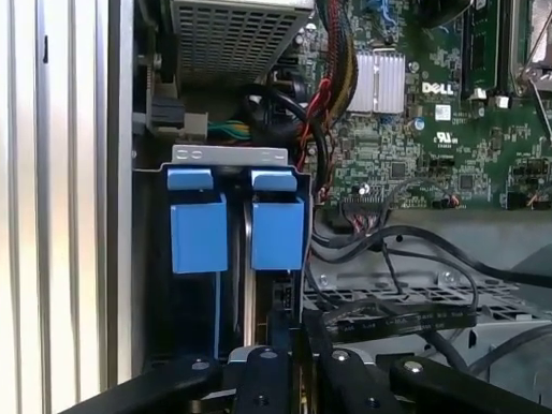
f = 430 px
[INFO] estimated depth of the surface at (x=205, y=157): 0.159 metres.
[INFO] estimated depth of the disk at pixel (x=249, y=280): 0.168 metres.
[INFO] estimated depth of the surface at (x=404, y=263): 0.344 metres.
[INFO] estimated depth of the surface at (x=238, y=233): 0.172 metres.
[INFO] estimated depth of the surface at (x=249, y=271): 0.167 metres.
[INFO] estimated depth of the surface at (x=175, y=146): 0.157 metres.
